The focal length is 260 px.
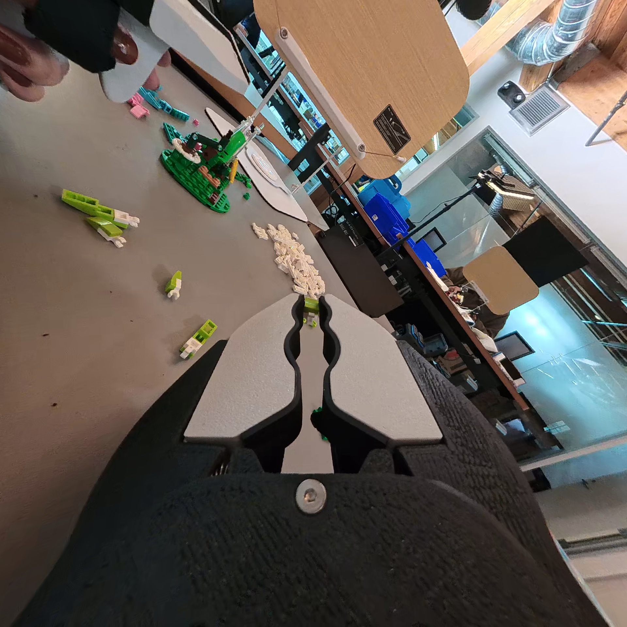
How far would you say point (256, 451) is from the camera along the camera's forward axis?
0.222 feet

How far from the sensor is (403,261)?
5.600ft

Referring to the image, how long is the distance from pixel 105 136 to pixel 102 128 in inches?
0.43

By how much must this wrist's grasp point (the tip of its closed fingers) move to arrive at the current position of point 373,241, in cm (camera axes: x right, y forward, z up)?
(41.9, 169.3, 49.3)

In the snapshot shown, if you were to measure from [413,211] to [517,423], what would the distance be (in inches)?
129.19

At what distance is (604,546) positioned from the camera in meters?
2.823

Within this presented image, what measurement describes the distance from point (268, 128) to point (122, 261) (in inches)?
25.41

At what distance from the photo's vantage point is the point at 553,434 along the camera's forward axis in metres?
3.153

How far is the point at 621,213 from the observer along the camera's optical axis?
2734 millimetres

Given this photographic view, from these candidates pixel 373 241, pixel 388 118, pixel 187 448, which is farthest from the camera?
pixel 373 241

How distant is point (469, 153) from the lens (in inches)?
136.35

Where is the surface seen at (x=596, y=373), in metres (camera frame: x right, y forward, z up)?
(3.162, 2.943, -0.667)

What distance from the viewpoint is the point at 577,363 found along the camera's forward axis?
301.4 cm

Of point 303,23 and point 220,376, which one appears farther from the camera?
point 303,23

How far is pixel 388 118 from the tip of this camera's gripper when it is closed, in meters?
0.477

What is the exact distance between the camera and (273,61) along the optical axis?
2.619 metres

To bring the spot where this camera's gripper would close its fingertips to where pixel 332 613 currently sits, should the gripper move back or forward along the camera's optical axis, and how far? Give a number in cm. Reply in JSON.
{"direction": "back", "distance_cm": 10.7}

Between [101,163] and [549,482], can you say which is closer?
[101,163]

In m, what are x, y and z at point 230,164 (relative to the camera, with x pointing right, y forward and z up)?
(-0.105, 0.332, 0.189)

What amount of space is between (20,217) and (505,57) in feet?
16.075

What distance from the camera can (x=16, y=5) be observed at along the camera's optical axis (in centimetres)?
11.4

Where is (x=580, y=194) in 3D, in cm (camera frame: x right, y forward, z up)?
(293.2, 288.9, 130.4)

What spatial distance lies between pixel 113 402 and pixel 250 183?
40.3cm

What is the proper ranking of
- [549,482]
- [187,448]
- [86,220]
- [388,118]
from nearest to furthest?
[187,448] < [86,220] < [388,118] < [549,482]

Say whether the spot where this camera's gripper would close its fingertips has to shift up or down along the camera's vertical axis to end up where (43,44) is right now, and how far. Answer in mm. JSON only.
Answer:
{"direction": "up", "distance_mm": 121}

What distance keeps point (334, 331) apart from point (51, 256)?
0.146 m
